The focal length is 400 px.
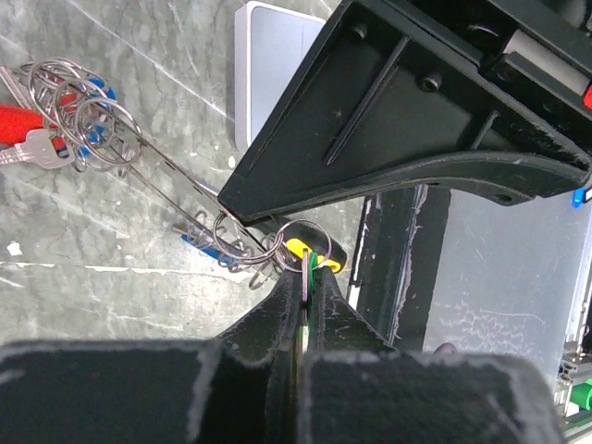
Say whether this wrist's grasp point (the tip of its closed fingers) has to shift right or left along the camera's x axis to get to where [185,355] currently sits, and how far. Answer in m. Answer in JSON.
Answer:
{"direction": "left", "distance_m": 0.016}

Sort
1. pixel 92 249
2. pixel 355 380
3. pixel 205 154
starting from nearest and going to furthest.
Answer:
1. pixel 355 380
2. pixel 92 249
3. pixel 205 154

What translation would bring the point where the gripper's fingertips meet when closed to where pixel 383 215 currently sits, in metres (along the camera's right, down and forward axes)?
(0.080, -0.025, 0.238)

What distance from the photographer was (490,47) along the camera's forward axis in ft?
0.412

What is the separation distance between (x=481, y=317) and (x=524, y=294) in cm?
10.4

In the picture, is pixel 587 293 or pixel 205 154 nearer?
pixel 205 154

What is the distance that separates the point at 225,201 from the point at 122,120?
0.164 metres

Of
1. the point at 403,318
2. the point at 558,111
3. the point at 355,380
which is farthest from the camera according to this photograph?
the point at 403,318

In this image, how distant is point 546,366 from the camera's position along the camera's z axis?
2.034 feet

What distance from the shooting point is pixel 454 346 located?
0.475 meters

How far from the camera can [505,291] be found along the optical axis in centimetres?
52.0

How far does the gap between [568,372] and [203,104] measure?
72.9 centimetres

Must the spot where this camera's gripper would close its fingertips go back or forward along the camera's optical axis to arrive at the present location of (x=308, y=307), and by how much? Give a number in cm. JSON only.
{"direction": "back", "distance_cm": 5.0}

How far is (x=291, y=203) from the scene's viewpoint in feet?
0.441

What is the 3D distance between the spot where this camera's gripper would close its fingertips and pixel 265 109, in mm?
171

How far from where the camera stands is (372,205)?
37.9cm

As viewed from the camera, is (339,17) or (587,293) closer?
(339,17)

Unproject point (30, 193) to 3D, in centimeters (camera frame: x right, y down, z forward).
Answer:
(-15.3, -1.6, 24.4)

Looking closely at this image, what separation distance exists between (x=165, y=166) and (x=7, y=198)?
0.289 ft

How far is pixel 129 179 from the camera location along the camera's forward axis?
269 mm

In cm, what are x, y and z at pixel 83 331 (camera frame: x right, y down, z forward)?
(-13.6, 7.1, 26.8)

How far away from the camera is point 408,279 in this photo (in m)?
0.413

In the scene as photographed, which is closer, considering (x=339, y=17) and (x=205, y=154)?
(x=339, y=17)

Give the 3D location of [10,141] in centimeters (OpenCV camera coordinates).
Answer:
(-15.9, -4.5, 23.6)

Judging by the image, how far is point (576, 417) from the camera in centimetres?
70.3

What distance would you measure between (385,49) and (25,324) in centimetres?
25.5

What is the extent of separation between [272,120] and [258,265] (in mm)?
201
